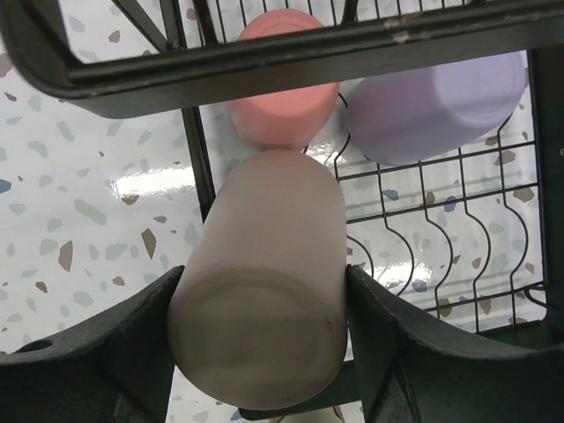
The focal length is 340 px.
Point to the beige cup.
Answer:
[273, 264]

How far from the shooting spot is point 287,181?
148 millimetres

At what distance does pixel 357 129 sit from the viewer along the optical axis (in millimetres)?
256

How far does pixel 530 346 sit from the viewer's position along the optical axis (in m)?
0.28

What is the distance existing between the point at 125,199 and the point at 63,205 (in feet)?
0.18

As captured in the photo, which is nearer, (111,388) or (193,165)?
(111,388)

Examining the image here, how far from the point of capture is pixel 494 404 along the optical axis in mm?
49

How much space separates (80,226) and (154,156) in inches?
3.57

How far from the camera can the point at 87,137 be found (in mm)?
291

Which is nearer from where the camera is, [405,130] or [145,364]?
[145,364]

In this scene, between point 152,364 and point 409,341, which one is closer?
point 409,341

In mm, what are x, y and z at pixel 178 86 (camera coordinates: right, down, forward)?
(-18, -21, 57)

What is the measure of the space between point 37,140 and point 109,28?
113mm

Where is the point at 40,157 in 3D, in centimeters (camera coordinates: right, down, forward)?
(-21.2, -4.9, 29.1)

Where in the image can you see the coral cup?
[284,117]

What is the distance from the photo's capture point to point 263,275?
0.10 meters

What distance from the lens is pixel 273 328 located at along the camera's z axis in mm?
104

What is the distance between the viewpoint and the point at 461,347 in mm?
64

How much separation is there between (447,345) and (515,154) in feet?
1.03
